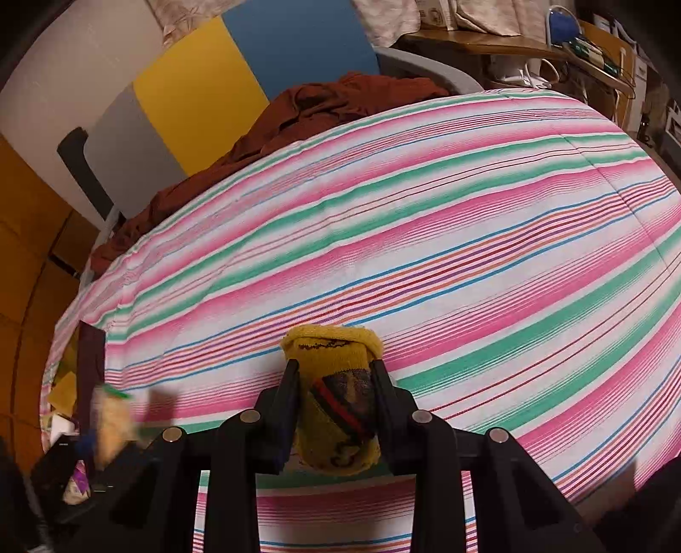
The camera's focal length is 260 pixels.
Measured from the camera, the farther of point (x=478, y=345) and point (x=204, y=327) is point (x=204, y=327).
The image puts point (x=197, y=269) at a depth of 0.272 m.
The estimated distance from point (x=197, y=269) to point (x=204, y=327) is 0.083 m.
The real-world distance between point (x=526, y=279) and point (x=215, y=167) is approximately 0.461 m.
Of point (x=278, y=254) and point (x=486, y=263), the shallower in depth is point (x=486, y=263).
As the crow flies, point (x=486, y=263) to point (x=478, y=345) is 0.063 m.
